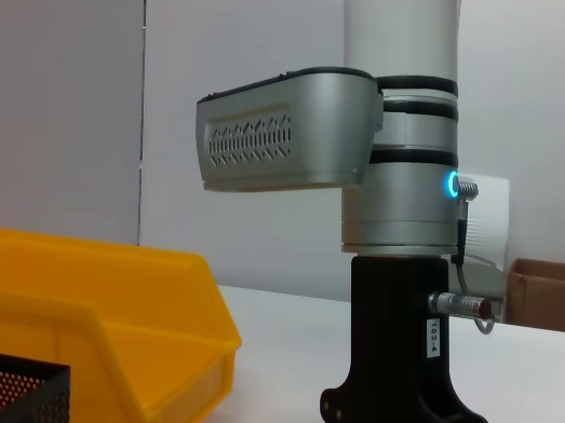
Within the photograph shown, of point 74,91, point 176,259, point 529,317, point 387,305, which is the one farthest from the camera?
point 529,317

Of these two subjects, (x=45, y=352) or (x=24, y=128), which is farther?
(x=24, y=128)

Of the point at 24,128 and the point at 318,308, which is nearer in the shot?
the point at 24,128

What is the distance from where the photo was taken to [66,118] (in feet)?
2.341

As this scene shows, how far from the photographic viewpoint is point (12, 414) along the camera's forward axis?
0.863 ft

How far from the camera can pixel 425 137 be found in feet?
1.008

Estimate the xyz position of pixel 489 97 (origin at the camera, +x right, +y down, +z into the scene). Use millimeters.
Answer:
(799, -440, 2526)

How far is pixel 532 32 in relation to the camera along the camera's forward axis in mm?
2459

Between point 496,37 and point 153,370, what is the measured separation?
7.642 feet

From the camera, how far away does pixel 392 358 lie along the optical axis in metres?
0.311

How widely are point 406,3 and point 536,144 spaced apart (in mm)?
2390

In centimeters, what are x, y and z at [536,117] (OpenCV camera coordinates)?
(96.8, -36.1, 250.2)

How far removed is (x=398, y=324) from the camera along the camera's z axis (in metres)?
0.309

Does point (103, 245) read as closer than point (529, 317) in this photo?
Yes

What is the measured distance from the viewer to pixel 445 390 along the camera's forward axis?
0.312m

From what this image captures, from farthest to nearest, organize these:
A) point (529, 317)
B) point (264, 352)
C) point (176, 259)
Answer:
point (529, 317) → point (264, 352) → point (176, 259)

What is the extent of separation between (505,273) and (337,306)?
6.349ft

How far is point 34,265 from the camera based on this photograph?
517 millimetres

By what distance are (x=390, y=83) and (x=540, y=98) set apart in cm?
239.5

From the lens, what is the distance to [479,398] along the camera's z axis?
0.557 metres

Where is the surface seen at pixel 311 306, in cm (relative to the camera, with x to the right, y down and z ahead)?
(3.5, 11.5, 78.7)

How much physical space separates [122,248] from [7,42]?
256mm

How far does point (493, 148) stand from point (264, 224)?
1908 millimetres
